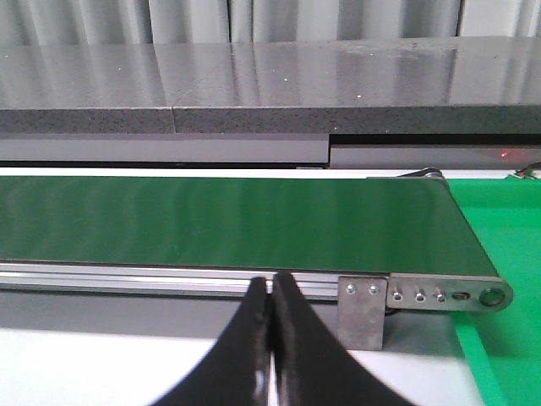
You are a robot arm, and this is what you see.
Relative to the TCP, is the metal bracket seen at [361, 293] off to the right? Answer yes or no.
yes
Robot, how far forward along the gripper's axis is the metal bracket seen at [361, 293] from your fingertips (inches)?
approximately 6.0 in
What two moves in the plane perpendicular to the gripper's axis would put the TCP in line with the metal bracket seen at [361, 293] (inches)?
right 2.4 in, then down 3.9 in
